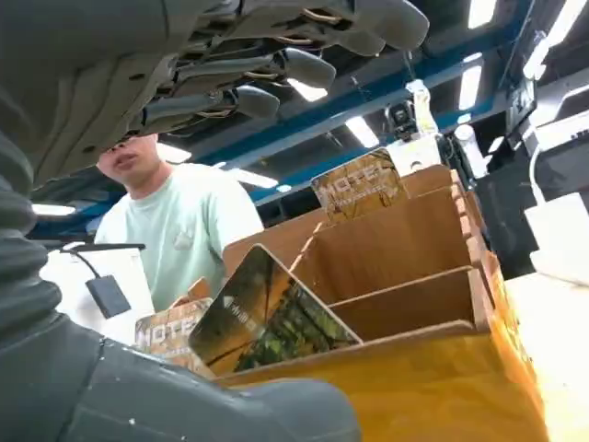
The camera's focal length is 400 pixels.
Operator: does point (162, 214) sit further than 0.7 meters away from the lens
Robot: yes
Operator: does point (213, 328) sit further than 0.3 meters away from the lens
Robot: no
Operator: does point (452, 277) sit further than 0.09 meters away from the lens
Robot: yes
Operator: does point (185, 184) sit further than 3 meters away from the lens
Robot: no
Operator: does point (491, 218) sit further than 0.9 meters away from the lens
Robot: yes
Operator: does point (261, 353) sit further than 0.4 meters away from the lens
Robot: no
